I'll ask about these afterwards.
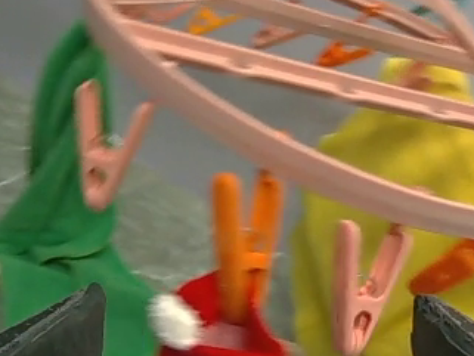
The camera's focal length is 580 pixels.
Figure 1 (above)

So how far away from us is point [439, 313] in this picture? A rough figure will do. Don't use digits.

twelve centimetres

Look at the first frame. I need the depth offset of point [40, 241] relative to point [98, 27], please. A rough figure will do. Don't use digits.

thirty-two centimetres

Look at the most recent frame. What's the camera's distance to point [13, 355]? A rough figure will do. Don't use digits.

ten centimetres

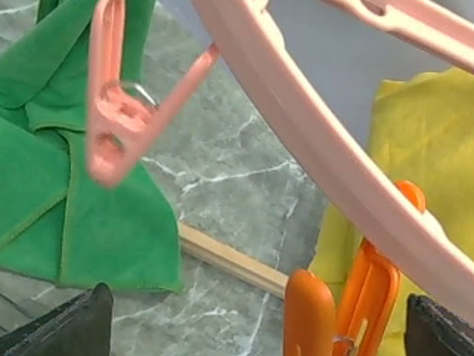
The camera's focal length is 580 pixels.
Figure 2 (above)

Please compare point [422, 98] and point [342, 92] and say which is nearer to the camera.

point [422, 98]

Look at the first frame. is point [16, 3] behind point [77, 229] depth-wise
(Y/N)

Y

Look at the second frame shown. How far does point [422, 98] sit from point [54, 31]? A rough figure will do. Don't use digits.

twenty-eight centimetres

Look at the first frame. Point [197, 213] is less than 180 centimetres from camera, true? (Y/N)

Y

